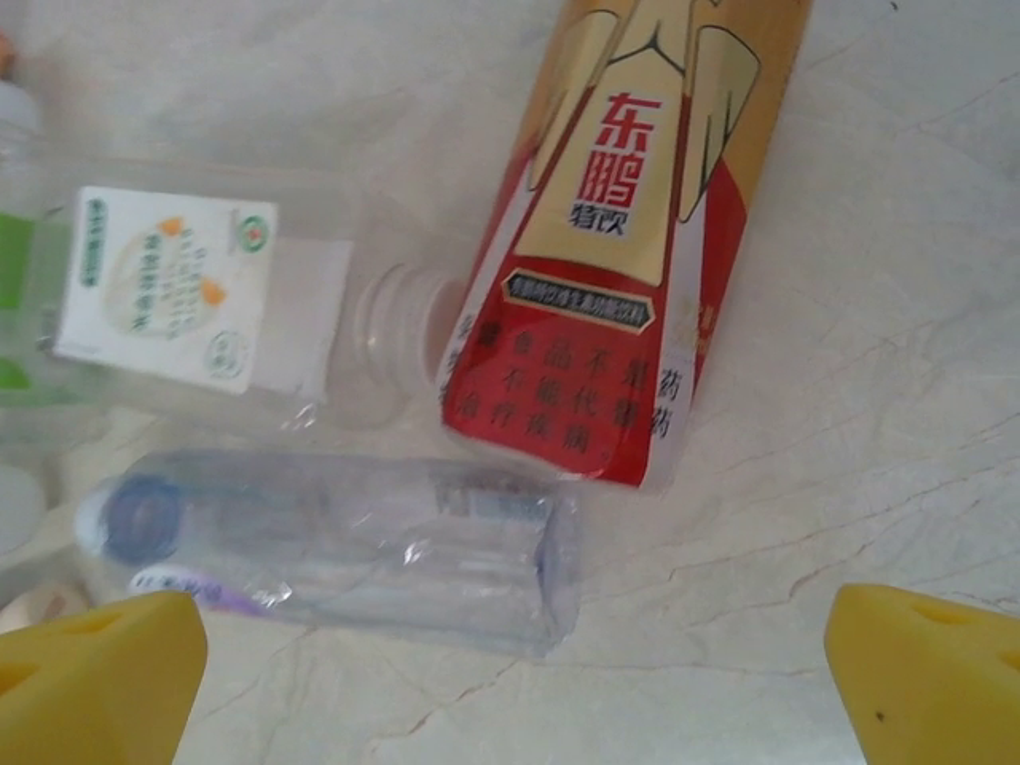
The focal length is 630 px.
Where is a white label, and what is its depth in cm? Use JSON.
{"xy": [168, 271], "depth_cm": 20.7}
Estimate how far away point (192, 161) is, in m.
0.273
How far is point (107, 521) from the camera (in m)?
0.219
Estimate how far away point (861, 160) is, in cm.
18.6
